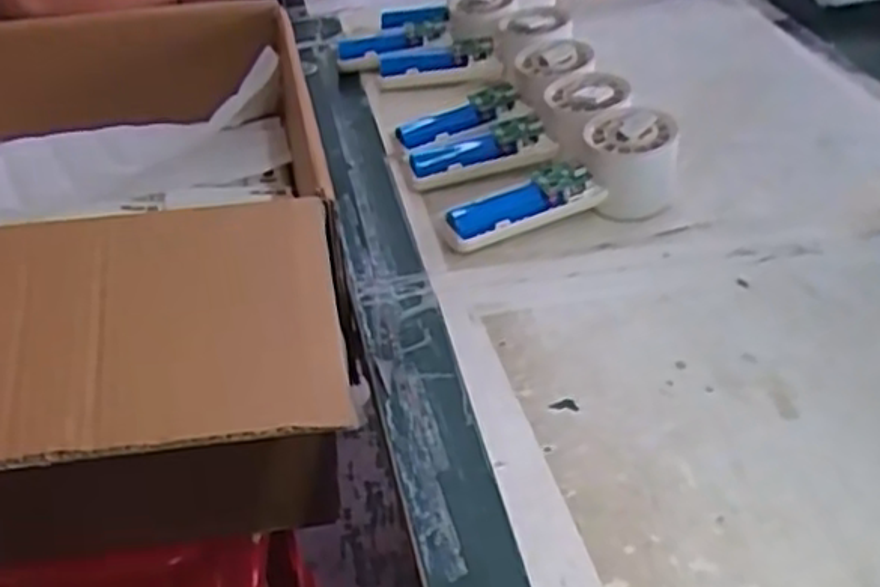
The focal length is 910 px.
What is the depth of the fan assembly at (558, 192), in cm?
58.9
